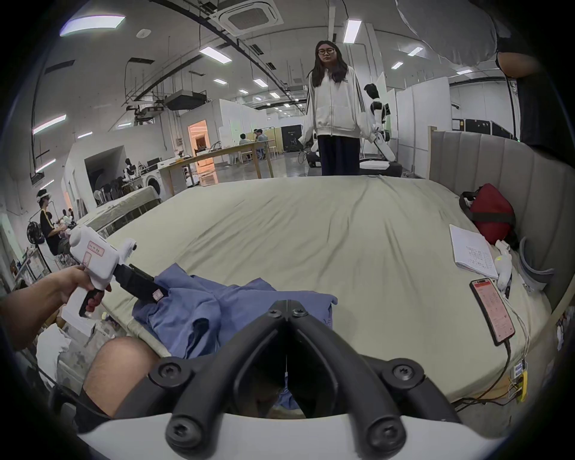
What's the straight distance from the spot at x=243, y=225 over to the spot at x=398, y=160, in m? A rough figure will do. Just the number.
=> 4.1
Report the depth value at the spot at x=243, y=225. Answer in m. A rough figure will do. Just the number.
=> 0.6
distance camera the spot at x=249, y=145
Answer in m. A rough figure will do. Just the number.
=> 1.8
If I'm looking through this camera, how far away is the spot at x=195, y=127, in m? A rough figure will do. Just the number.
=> 6.1
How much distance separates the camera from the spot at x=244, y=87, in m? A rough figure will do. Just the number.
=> 5.7
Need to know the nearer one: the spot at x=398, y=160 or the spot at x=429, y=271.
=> spot at x=429, y=271
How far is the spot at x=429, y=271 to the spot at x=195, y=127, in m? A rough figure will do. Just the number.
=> 8.7
